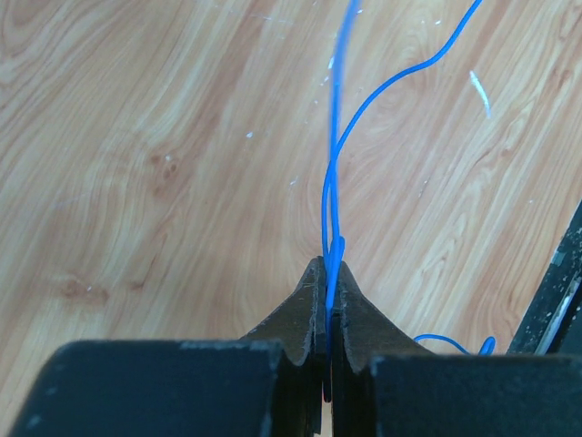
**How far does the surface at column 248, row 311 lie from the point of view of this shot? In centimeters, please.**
26.0 centimeters

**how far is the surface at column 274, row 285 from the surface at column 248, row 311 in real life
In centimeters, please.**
2.4 centimeters

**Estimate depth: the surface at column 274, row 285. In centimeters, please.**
26.0 centimeters

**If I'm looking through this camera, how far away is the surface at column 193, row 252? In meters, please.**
0.255 meters

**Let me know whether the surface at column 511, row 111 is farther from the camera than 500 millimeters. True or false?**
false

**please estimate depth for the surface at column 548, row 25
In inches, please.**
10.3 inches

